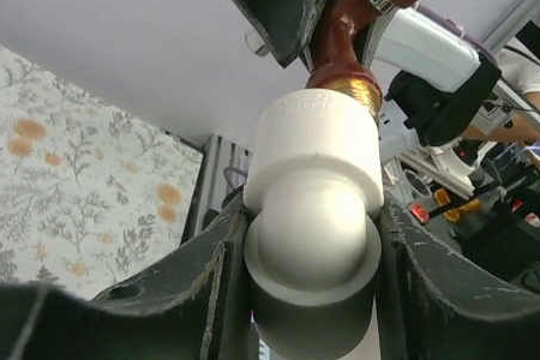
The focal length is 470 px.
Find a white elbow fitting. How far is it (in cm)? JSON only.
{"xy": [313, 184], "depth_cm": 11.3}
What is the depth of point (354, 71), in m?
0.168
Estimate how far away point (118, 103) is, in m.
0.783
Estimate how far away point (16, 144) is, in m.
0.584
